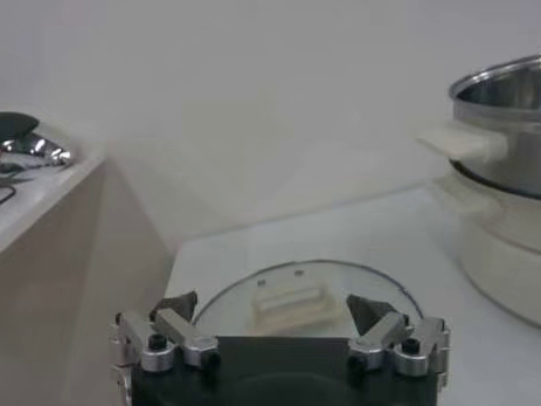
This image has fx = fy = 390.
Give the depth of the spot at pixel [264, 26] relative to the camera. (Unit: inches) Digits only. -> 23.6
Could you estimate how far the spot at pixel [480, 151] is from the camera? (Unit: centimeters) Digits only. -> 33.3
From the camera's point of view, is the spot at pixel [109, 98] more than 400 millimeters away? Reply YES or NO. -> YES.
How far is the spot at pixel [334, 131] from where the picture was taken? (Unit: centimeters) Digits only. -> 67.1
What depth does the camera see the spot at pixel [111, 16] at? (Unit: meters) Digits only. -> 0.582
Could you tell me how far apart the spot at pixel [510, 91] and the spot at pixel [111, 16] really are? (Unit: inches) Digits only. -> 22.2
